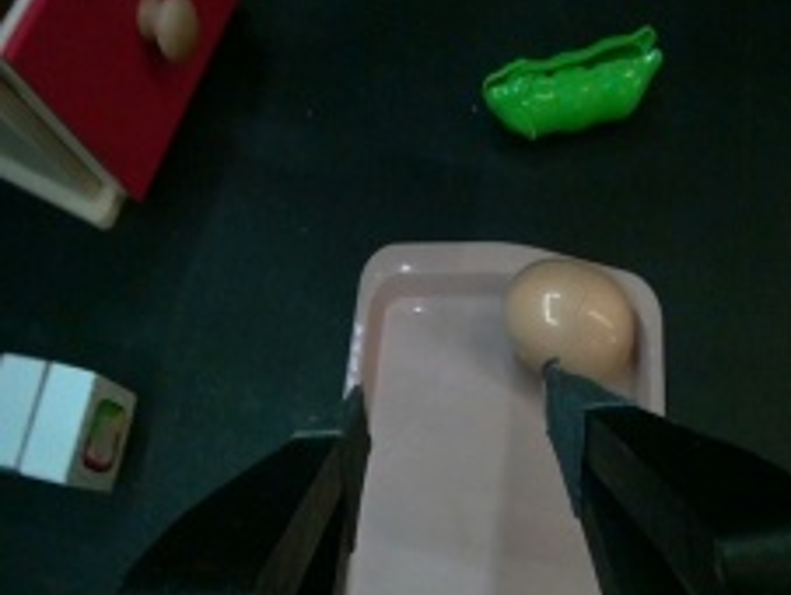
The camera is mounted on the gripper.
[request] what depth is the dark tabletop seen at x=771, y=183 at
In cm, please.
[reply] Close to 29.7 cm.
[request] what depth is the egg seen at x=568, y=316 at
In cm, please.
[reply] Close to 24.2 cm.
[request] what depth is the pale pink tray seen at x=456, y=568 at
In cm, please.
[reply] Close to 25.0 cm.
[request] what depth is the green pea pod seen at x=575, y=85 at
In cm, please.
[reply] Close to 28.8 cm.
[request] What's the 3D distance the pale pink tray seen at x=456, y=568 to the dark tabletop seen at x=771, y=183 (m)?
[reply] Estimated: 0.230 m.
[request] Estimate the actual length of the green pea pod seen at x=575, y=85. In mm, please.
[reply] Somewhere around 89 mm.
